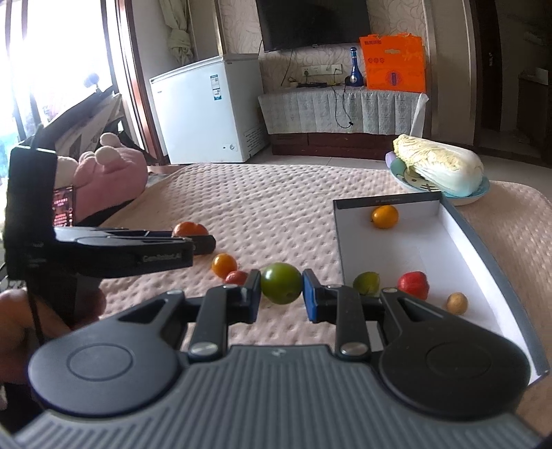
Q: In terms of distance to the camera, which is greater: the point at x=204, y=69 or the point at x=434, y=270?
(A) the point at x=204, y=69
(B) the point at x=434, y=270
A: (A)
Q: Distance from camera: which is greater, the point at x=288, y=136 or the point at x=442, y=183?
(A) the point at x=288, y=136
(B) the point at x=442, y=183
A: (A)
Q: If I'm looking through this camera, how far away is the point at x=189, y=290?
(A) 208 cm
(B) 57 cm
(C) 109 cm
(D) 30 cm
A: (D)
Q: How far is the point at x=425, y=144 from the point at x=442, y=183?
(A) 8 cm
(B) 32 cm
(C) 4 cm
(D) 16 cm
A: (A)
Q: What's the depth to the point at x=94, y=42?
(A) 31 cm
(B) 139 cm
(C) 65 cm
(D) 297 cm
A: (B)
